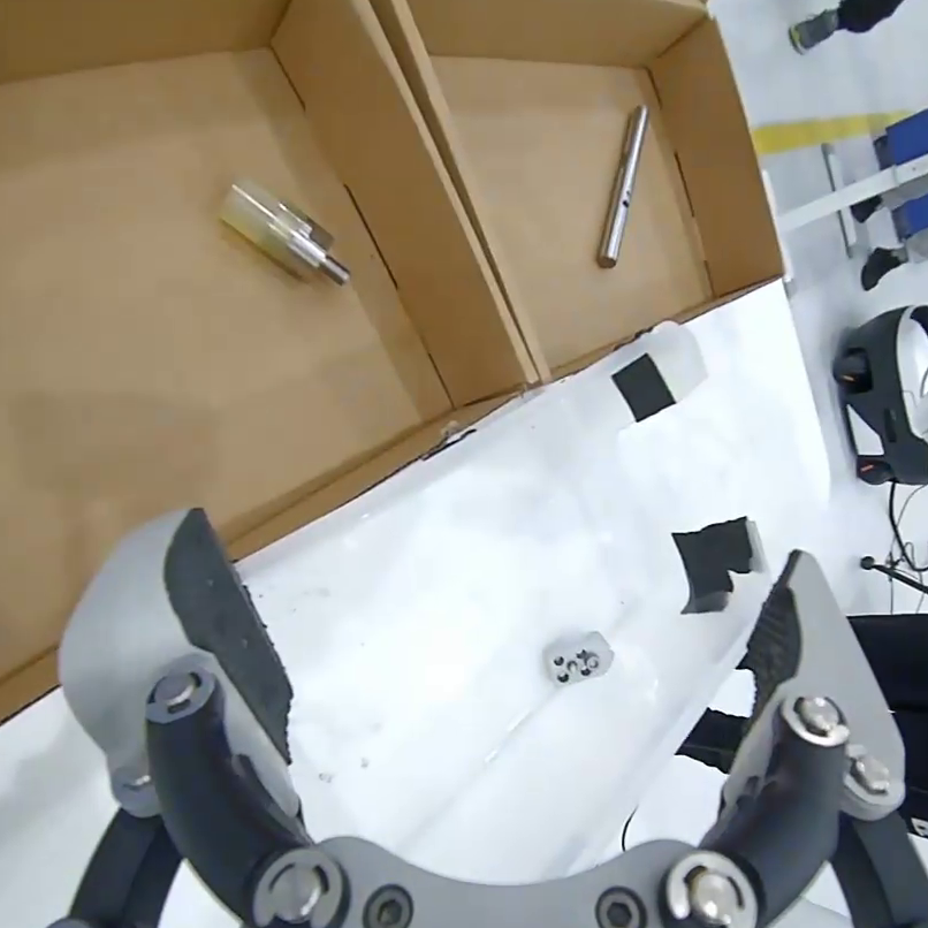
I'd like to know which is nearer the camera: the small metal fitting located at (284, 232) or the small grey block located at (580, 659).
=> the small metal fitting
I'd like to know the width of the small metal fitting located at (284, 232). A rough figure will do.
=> 1in
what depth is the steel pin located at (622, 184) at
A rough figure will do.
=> 16in
